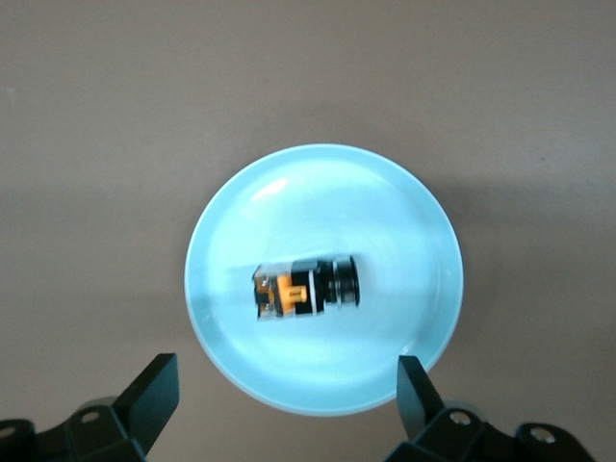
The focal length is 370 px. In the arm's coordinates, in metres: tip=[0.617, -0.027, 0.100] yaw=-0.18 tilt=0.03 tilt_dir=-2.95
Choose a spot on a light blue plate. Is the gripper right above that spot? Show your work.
Light blue plate: pixel (311, 201)
Spot straight below the gripper: (301, 306)
Gap right in the image ≈ 0.009 m
Gap up in the image ≈ 0.076 m
Image right, in the arm's axes = (cos(yaw), sin(yaw)) = (cos(-0.18), sin(-0.18)) = (0.984, -0.179)
Image up, in the arm's axes = (-sin(yaw), cos(yaw)) = (0.179, 0.984)
Move = gap right × image right + gap up × image up = 0.009 × (0.984, -0.179) + 0.076 × (0.179, 0.984) = (0.022, 0.073) m
Goal = tip + move = (0.617, -0.027) + (0.022, 0.073) = (0.639, 0.046) m
Distance to move = √(0.022² + 0.073²) = 0.076 m
Lined up (within 0.02 m)? 0.076 ≥ 0.02, so no
